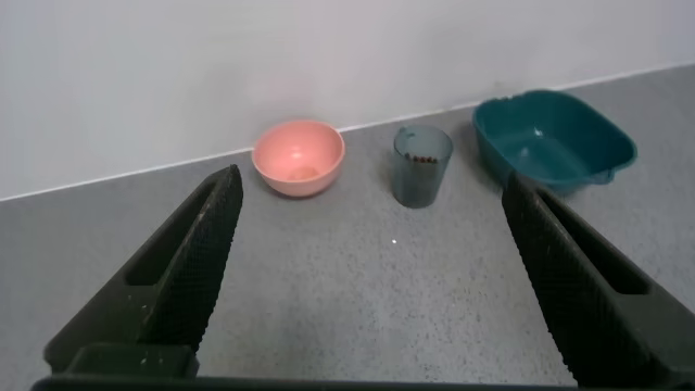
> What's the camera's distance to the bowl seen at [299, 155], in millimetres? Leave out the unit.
627
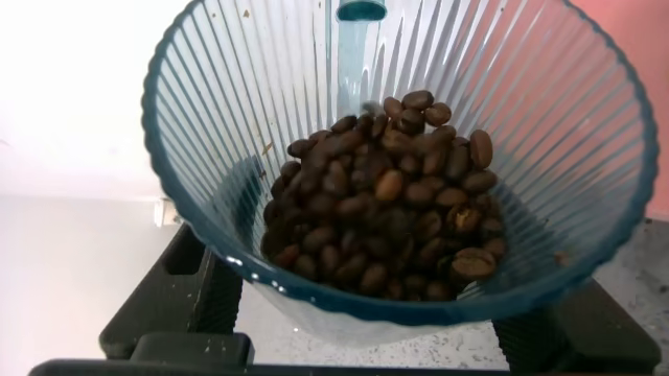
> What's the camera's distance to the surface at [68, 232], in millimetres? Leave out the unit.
967
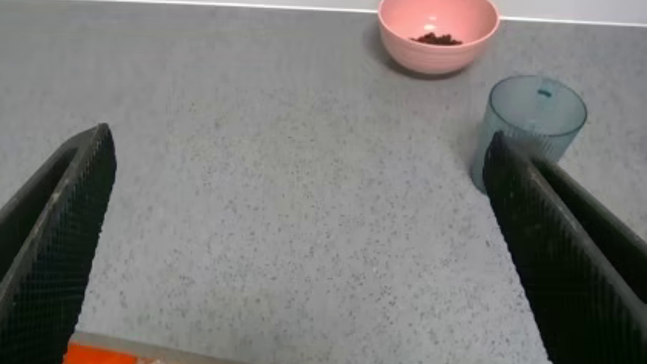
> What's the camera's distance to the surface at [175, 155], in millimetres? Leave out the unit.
583
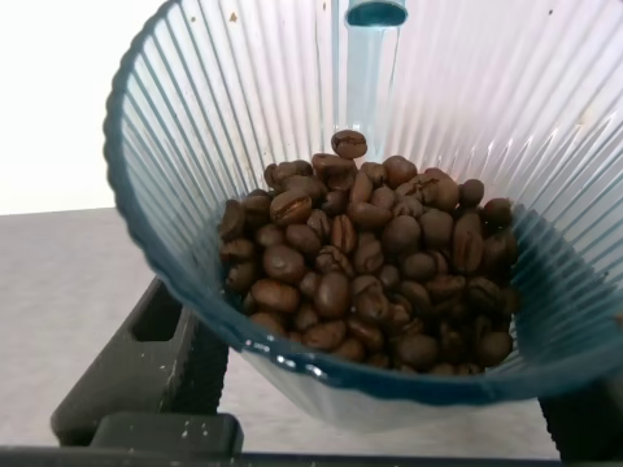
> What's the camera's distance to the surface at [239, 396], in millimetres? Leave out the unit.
340
